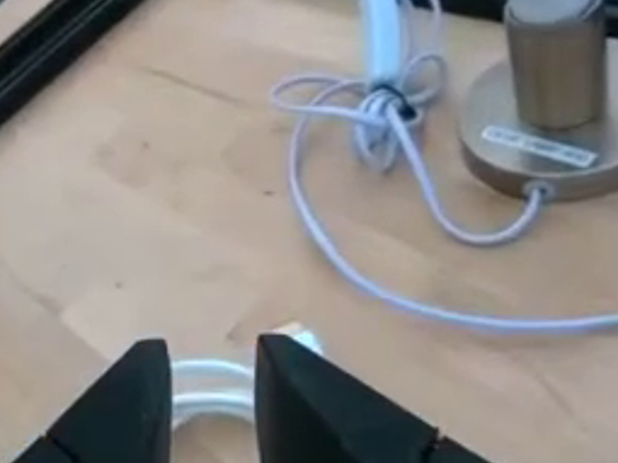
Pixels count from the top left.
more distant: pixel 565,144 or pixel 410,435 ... pixel 565,144
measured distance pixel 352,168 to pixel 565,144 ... 0.109 m
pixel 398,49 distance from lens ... 0.458 m
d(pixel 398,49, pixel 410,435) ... 0.401 m
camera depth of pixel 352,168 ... 0.454 m
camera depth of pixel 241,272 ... 0.425 m
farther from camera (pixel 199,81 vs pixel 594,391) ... pixel 199,81
